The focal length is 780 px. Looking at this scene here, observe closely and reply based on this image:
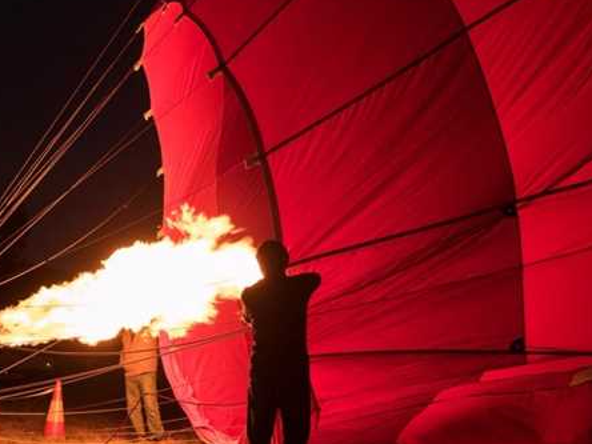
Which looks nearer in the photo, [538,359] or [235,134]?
[538,359]

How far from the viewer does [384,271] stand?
442 centimetres

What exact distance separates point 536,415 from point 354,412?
112cm

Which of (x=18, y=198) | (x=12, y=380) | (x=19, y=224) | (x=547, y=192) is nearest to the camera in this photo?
(x=547, y=192)

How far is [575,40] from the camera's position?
3924mm

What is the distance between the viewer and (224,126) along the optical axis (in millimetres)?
5950

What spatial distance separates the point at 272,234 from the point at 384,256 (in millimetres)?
1015

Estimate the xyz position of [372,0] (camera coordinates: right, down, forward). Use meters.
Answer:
(0.43, -1.28, 4.60)

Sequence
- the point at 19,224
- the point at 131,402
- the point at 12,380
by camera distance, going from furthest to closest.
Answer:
the point at 19,224
the point at 12,380
the point at 131,402

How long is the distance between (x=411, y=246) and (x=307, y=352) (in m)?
0.82

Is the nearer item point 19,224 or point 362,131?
point 362,131

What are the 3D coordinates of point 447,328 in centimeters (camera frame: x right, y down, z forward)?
(83, 59, 442)

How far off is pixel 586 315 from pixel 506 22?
5.15 feet

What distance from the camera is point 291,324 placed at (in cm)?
382

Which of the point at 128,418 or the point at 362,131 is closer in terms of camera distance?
the point at 362,131

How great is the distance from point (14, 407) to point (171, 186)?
19.2 feet

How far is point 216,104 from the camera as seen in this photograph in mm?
5995

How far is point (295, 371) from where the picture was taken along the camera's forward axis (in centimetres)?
382

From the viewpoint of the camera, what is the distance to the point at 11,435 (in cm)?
738

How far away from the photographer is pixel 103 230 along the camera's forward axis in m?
6.49

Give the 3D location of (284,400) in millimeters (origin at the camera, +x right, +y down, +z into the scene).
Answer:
(-59, 877, 3809)

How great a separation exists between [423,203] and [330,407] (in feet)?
4.39

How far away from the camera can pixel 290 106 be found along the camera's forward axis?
4.91m
